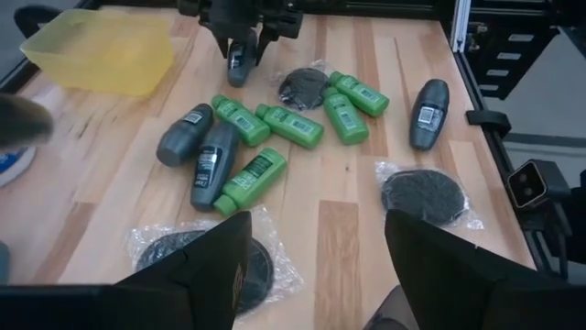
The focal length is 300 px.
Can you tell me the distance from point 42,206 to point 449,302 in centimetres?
44.1

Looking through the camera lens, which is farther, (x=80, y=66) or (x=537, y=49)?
(x=537, y=49)

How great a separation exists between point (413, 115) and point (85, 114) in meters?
0.486

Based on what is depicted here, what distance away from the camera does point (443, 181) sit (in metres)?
0.363

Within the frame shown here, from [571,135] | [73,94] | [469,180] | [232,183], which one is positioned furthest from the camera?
[571,135]

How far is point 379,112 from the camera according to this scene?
43.4cm

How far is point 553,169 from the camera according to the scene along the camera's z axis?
321 millimetres

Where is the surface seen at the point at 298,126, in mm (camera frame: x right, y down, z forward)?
(6, -55, 397)

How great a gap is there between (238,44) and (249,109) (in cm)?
11.4

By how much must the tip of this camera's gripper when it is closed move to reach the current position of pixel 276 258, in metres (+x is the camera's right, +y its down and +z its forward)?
(-0.030, 0.077, 0.209)

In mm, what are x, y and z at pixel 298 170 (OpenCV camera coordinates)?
(4, 3, 388)

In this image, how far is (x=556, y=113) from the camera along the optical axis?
173.8 cm

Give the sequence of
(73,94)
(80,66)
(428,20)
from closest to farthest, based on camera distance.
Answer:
(80,66), (73,94), (428,20)

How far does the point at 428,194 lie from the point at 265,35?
320 millimetres

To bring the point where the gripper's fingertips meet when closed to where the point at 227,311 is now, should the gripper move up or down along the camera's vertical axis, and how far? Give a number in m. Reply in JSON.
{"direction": "down", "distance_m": 0.019}

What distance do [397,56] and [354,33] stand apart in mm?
103

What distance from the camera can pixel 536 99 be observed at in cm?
180.8

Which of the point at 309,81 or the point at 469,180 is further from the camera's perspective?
the point at 309,81

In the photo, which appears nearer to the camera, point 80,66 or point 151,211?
point 151,211

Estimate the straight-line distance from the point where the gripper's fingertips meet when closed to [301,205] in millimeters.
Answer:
248

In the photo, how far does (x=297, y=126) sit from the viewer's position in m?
0.397

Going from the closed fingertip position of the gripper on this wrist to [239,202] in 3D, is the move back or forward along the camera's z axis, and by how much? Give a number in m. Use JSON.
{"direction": "forward", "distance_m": 0.226}

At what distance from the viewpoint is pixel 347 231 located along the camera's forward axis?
337 mm

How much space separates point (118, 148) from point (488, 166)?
0.502 meters

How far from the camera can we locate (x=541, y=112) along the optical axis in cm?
173.7

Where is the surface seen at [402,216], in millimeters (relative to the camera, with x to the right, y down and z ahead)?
(36, 16, 98)

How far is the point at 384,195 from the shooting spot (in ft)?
1.186
